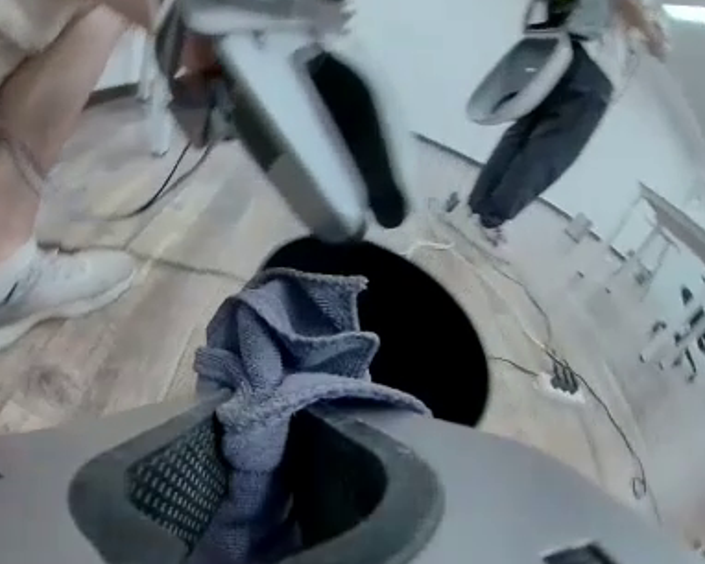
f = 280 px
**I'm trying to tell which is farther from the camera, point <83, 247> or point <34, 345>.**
Point <83, 247>.

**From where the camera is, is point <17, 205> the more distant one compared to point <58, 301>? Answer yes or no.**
No.

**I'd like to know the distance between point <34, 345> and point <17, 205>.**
Approximately 21.6 cm.

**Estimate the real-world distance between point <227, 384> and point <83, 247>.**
Approximately 55.5 cm.

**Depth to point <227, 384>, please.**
Approximately 9.8 cm.

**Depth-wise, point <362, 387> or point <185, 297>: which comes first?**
Point <362, 387>.

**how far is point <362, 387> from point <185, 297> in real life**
Approximately 45.2 cm.

